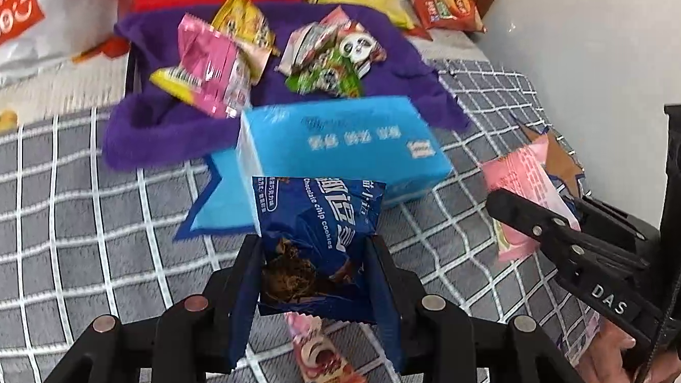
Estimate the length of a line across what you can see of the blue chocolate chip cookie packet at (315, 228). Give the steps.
Real size ~ 5.2 cm
Opposite edges: (309, 314), (319, 178)
Apparent size = sqrt((319 - 309)**2 + (314 - 178)**2) = 136 px
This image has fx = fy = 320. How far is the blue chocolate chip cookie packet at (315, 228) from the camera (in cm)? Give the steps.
Depth = focal length * real size / apparent size = 320 * 5.2 / 136 = 12.2 cm
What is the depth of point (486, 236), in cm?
27.7
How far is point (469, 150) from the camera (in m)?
0.344
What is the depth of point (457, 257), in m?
0.258
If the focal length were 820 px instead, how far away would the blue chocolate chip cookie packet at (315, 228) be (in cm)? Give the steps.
Depth = focal length * real size / apparent size = 820 * 5.2 / 136 = 31.4 cm
